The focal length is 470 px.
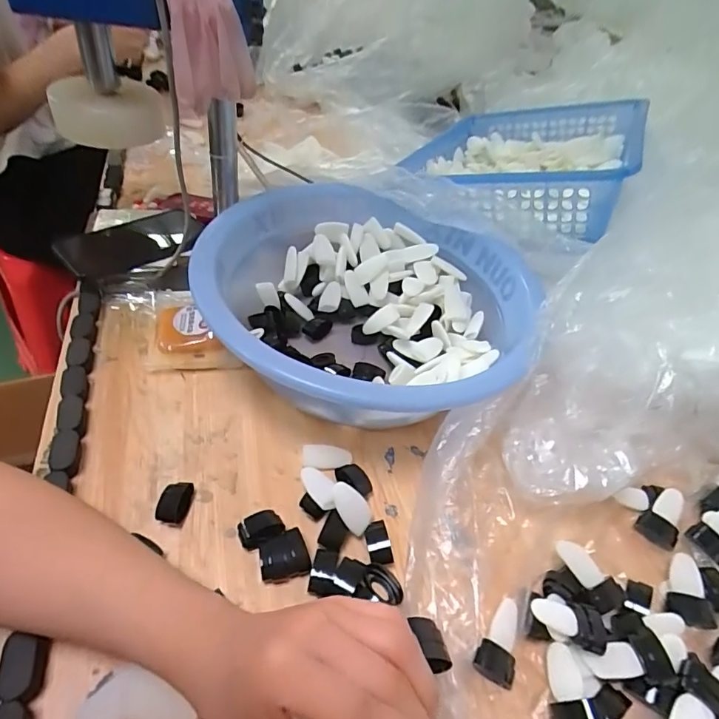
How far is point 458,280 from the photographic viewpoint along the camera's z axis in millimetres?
570

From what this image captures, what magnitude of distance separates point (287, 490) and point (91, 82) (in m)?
0.420

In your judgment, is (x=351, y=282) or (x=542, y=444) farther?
(x=351, y=282)

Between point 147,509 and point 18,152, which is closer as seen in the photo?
point 147,509

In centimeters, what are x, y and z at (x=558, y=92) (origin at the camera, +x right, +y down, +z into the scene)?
(40.2, -54.0, 94.2)

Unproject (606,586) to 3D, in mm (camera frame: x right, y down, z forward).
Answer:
(186, 171, 350)

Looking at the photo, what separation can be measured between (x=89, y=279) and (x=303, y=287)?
0.237 meters

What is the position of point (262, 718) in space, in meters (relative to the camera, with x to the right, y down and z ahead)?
(-0.041, 0.152, 0.197)

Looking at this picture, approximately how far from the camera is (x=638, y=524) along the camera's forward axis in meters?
0.422

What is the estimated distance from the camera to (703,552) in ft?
1.325

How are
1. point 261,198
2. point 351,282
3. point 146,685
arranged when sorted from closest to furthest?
point 146,685 < point 261,198 < point 351,282

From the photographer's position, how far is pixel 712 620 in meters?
0.361

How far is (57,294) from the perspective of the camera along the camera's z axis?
1.006m

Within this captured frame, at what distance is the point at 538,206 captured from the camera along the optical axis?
0.552 m

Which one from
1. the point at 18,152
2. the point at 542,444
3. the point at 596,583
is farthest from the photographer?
the point at 18,152

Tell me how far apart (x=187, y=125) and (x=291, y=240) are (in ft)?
1.660

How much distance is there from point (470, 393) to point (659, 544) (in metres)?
0.228

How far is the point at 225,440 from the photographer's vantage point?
42.9cm

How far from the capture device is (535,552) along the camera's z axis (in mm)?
389

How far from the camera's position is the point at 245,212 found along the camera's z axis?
507 mm

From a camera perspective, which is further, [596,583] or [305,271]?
[305,271]

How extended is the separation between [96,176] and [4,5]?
0.753 feet
